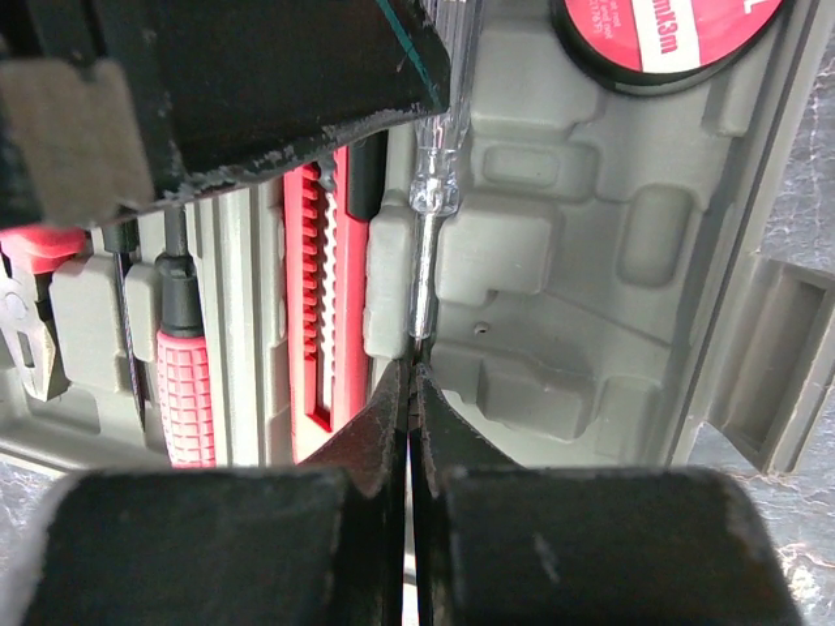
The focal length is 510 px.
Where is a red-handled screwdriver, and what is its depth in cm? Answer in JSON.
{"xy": [180, 338], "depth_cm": 15.9}
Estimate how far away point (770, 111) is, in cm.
10.3
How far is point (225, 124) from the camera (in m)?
0.07
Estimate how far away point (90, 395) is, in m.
0.20
